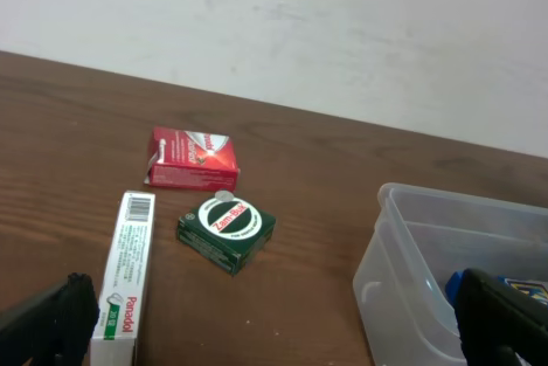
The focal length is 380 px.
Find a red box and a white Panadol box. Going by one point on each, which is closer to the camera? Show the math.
Red box: pixel (192, 163), depth ≈ 37.8 cm
White Panadol box: pixel (119, 302), depth ≈ 21.2 cm
Comparison: 21.2 < 37.8
Answer: white Panadol box
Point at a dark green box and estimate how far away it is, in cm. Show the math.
Pixel: (226, 229)
Opposite edges: (196, 208), (258, 249)
Apparent size = sqrt((258 - 196)^2 + (249 - 208)^2) = 74 px
True size ≈ 6.5 cm
Distance = focal length * true size / apparent size = 380 * 6.5 / 74 = 33.4 cm
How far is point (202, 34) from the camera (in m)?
0.559
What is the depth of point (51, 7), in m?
0.527
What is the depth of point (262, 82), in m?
0.603
